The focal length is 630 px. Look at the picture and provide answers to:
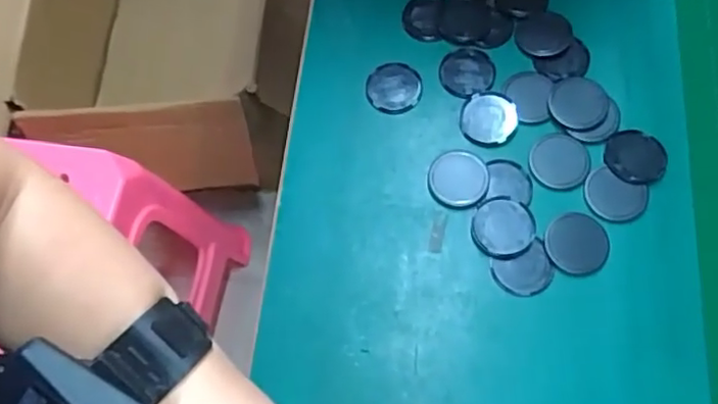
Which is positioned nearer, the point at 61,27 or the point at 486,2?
the point at 486,2

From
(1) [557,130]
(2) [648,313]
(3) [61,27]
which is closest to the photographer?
(2) [648,313]

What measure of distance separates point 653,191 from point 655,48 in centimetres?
19.7

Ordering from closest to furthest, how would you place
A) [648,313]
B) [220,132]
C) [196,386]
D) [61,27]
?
[196,386], [648,313], [220,132], [61,27]

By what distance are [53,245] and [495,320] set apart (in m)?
0.33

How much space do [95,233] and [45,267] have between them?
0.090 feet

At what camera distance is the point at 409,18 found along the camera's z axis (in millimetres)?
605

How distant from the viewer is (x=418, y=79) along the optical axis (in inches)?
22.90

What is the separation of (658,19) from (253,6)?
2.529 ft

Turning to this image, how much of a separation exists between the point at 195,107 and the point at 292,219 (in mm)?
520

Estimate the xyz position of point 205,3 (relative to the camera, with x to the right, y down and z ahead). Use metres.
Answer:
(-0.310, -0.403, 1.291)

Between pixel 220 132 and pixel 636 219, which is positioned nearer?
pixel 636 219

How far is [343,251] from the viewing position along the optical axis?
528mm

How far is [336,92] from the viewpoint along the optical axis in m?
0.58

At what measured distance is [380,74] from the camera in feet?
1.91

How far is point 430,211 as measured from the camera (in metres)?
0.53

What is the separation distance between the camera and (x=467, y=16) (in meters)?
0.59

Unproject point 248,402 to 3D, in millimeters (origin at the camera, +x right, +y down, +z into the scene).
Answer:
(-54, 98, 315)

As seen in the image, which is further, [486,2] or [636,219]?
[486,2]

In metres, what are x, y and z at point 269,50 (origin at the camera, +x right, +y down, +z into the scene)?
(-0.152, -0.258, 1.077)

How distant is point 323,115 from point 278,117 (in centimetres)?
52.1

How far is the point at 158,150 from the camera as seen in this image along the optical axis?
3.493 feet

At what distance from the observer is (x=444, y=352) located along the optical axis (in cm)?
49.4
